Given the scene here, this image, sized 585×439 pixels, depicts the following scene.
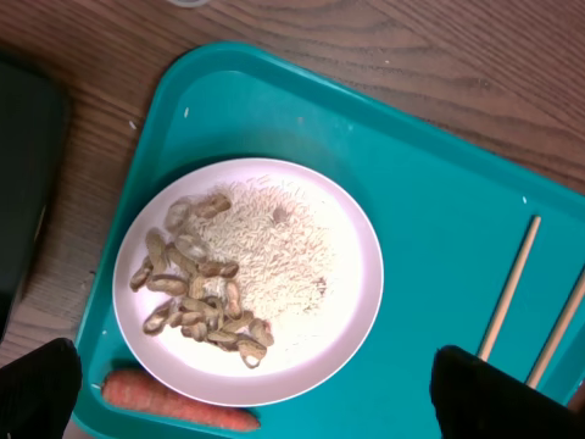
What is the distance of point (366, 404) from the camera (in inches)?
13.56

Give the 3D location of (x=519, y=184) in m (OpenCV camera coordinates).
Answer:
(0.168, -0.026, 0.309)

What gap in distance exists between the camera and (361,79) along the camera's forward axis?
270mm

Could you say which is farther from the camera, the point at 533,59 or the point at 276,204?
the point at 533,59

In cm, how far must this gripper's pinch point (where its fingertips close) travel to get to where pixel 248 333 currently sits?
20.4

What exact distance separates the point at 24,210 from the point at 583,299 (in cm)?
44.4

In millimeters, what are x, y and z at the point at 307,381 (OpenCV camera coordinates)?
(11, 124, 304)

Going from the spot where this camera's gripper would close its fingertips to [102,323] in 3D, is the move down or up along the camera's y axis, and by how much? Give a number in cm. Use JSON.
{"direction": "down", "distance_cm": 4.1}

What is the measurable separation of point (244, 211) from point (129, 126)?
3.64 inches

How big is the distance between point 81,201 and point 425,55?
0.252 meters

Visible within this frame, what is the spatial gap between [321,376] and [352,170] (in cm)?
15.7

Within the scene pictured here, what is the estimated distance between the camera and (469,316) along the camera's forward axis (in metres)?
0.340

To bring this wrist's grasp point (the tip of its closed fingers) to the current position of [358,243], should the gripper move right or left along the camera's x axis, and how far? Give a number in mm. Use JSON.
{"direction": "right", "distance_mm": 56}

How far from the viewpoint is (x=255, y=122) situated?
259 mm

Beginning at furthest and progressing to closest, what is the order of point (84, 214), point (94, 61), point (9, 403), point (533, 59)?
point (533, 59) → point (84, 214) → point (94, 61) → point (9, 403)

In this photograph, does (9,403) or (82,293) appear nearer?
(9,403)

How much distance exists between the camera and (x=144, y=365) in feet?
0.876

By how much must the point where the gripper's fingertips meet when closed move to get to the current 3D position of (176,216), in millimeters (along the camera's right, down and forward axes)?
(-68, -36, 164)

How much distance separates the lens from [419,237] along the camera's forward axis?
0.310m

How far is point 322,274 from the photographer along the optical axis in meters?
0.290

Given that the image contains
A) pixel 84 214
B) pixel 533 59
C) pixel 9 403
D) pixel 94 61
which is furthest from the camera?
pixel 533 59

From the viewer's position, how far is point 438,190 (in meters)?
0.302

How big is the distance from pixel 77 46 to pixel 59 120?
46mm

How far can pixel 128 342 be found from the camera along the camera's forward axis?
0.261m

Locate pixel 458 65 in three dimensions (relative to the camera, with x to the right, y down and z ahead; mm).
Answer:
(113, -106, 282)

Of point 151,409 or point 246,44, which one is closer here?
point 246,44

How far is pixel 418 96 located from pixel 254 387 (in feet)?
0.799
